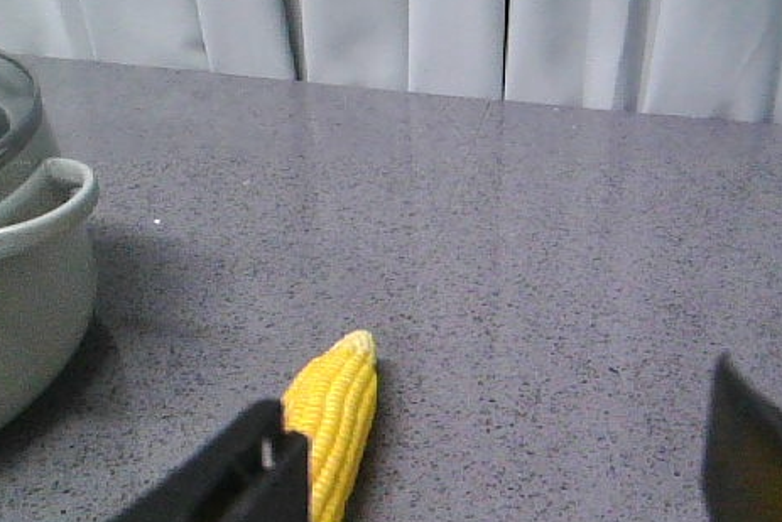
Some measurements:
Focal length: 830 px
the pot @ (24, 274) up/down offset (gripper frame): down 82 mm
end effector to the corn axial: 221 mm
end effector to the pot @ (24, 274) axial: 245 mm
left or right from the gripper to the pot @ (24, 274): left
